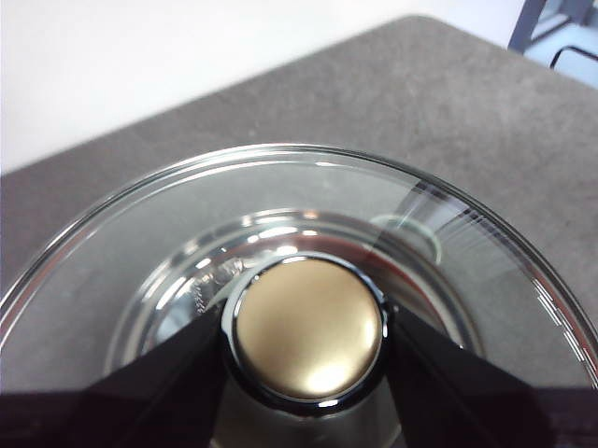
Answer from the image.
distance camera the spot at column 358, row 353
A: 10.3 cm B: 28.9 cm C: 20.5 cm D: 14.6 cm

A

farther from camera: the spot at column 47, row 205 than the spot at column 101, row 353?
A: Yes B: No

A

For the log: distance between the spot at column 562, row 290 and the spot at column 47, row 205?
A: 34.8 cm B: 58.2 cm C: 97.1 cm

B

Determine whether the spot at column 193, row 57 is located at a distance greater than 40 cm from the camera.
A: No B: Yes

B

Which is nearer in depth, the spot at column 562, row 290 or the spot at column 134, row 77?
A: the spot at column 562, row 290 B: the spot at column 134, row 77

A

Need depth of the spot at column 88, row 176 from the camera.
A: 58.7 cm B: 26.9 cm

A

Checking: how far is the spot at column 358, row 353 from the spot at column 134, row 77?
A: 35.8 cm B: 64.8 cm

B

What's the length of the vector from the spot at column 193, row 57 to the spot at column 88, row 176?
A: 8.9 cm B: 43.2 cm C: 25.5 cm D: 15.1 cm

C

